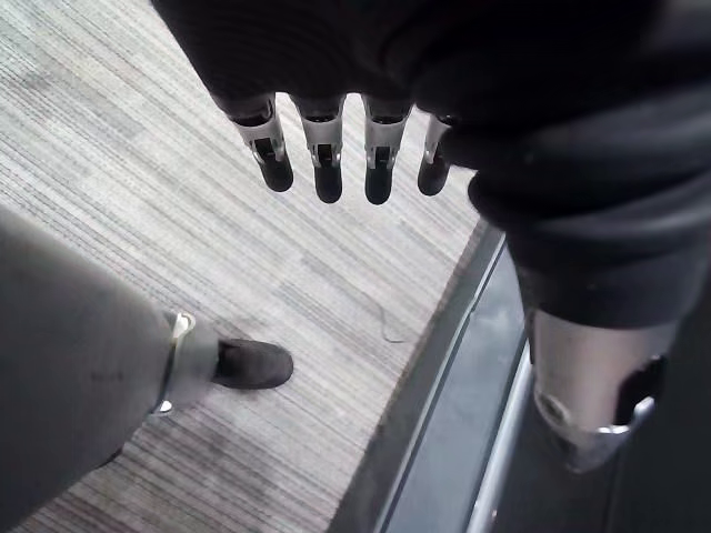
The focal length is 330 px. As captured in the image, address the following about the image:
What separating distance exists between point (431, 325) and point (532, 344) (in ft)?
1.887

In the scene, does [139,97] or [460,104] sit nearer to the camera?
[460,104]

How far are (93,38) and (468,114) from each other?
82.8 cm

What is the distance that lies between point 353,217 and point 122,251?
15.18 inches

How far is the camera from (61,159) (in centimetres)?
51.5

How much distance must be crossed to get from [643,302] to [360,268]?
0.578m

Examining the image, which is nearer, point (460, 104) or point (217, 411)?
point (460, 104)

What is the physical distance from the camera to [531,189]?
6.2cm

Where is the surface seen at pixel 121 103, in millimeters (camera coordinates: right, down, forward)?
(-416, -293, 573)

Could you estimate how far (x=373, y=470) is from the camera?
466 mm

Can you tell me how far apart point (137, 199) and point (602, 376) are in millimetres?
637

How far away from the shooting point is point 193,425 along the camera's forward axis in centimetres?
47.0

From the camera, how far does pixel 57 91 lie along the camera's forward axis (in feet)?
1.779

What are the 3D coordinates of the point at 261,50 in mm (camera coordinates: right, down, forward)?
(-24, -51, 77)

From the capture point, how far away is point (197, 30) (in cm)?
7.4

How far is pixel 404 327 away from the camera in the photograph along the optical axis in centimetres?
63.2

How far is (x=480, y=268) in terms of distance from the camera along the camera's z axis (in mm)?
628

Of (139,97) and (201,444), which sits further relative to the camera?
(139,97)

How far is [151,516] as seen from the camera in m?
0.424

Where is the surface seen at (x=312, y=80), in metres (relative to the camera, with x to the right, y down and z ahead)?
(-0.014, -0.050, 0.086)

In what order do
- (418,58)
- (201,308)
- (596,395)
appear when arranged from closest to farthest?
(418,58), (596,395), (201,308)

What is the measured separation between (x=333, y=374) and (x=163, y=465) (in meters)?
0.256

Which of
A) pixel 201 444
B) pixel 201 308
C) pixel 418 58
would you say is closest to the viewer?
pixel 418 58
